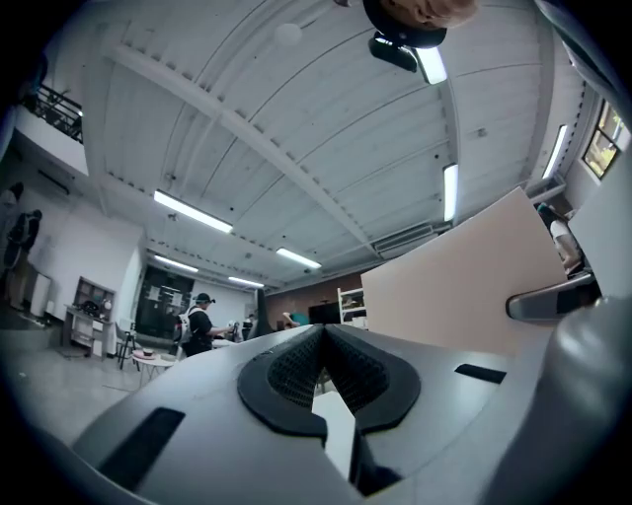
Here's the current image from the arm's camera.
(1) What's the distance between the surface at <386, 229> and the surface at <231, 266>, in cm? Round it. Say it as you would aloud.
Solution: Four hundred sixty-six centimetres
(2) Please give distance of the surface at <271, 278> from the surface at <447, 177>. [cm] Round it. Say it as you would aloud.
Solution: Five hundred fifty-three centimetres
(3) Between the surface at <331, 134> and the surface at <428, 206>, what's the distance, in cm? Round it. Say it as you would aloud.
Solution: Two hundred thirty-three centimetres
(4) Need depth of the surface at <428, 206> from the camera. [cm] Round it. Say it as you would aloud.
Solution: Two hundred fifty-four centimetres
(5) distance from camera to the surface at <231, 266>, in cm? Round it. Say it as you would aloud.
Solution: Four hundred forty-one centimetres
